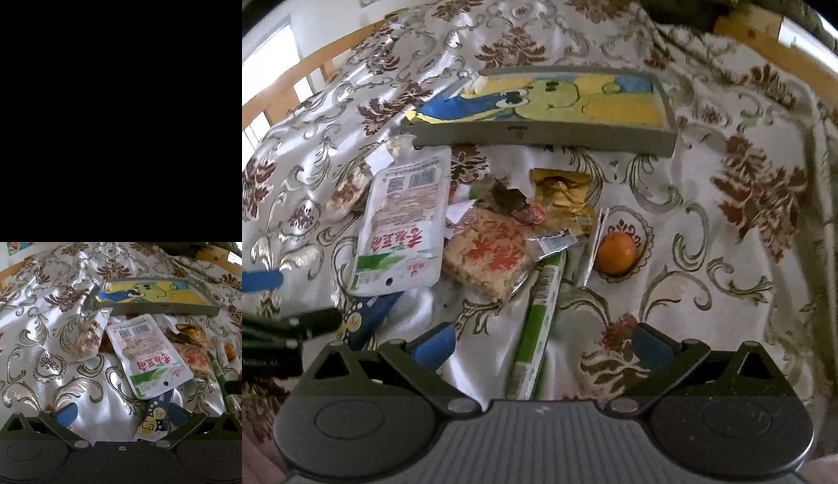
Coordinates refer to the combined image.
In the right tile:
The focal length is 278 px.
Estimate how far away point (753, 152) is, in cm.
26.5
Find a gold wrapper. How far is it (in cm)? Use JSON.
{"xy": [566, 198], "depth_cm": 27.5}
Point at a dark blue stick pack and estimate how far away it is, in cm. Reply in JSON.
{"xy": [372, 316], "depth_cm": 19.0}
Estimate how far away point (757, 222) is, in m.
0.215
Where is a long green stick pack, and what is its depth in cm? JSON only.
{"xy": [540, 320], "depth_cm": 19.9}
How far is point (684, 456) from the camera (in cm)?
3.6
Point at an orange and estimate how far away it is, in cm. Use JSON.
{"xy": [616, 253], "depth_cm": 21.1}
